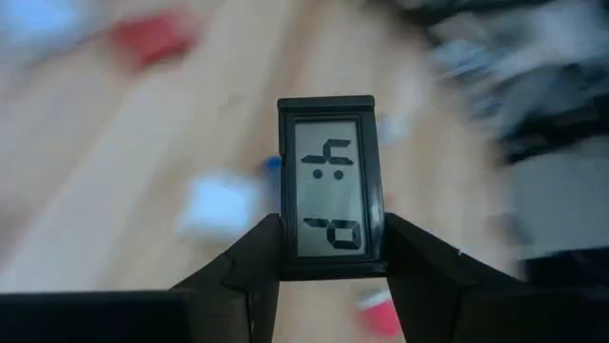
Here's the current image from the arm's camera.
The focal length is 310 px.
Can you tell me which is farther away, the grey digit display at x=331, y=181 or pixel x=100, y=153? Pixel x=100, y=153
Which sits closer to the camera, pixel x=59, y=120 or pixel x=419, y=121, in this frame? Pixel x=59, y=120
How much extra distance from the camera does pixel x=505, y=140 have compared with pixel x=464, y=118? 8.4 cm
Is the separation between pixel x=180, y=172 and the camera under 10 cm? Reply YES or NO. NO
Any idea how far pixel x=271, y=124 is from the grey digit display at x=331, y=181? 22.0 cm
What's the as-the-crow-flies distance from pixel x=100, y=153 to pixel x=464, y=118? 53.0 cm
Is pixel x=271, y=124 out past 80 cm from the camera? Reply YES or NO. NO
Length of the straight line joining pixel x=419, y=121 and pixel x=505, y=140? 27.5 cm
